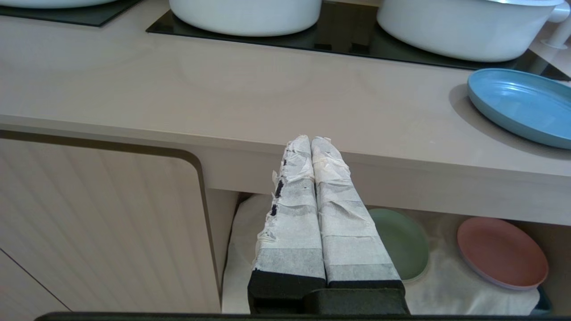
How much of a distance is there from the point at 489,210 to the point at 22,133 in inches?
23.96

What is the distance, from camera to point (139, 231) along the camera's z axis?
0.450 metres

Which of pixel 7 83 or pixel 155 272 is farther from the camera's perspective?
pixel 155 272

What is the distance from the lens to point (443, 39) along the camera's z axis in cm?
53.8

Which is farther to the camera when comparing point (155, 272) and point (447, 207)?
point (155, 272)

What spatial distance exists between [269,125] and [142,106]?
0.512ft

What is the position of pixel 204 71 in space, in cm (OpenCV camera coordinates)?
(-12.4, -13.7, 43.1)

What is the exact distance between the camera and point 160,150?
343 mm

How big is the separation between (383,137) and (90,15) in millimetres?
568

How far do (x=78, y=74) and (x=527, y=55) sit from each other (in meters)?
0.840

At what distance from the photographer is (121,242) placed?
475 millimetres

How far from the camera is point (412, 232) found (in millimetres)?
764

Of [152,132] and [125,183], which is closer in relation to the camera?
[152,132]

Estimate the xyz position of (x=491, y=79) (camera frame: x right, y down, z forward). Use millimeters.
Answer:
(341, -142, 489)

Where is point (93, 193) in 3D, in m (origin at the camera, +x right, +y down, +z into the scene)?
(-0.265, 0.040, 0.394)

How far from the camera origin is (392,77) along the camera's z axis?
483 mm

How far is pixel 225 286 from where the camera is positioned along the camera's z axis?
2.118 ft

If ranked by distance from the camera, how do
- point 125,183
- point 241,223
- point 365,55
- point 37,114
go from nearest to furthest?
point 37,114 < point 125,183 < point 365,55 < point 241,223

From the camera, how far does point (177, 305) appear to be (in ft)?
2.132

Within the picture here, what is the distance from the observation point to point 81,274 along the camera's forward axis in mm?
570

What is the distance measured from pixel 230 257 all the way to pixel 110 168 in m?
0.386

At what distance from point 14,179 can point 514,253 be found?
1.022 metres

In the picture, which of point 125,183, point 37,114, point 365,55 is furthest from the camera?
point 365,55
